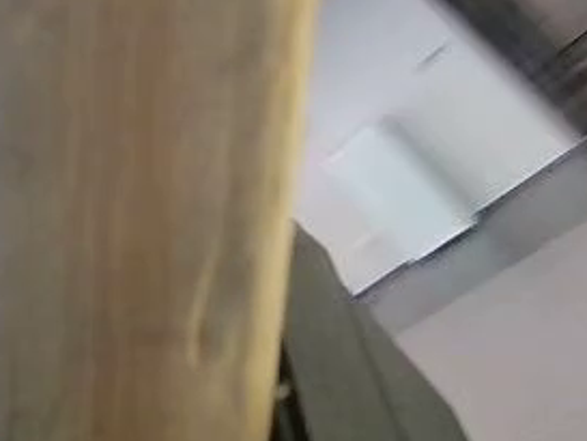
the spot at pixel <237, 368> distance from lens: 5.8 centimetres
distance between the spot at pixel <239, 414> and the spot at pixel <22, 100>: 3.3 centimetres
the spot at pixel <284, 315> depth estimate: 6.9 centimetres
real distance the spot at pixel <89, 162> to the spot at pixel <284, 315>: 2.9 centimetres
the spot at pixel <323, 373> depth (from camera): 6.5 centimetres
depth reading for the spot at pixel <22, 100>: 4.7 centimetres
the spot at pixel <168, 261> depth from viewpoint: 5.2 centimetres
